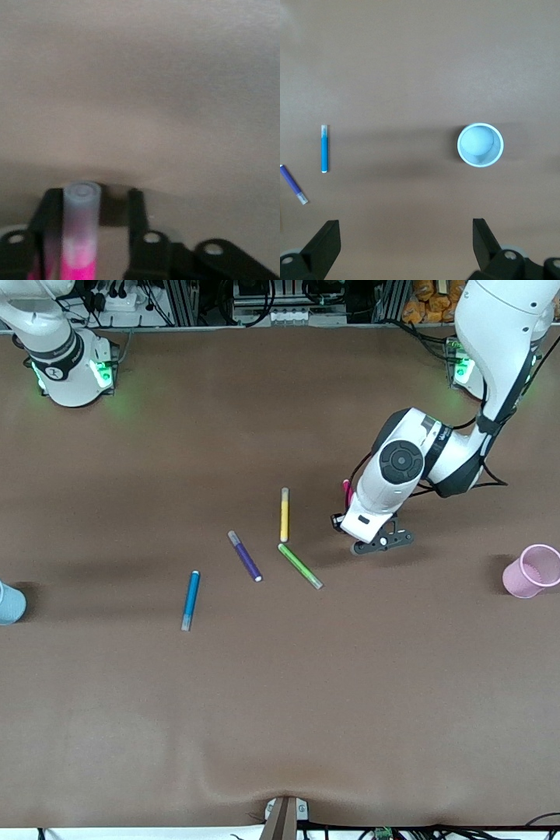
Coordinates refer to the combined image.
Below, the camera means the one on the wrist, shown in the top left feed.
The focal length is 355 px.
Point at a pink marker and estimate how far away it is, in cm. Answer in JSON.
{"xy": [77, 253], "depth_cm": 14.4}
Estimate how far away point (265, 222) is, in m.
0.165
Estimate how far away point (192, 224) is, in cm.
16.3
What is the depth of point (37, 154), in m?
0.149
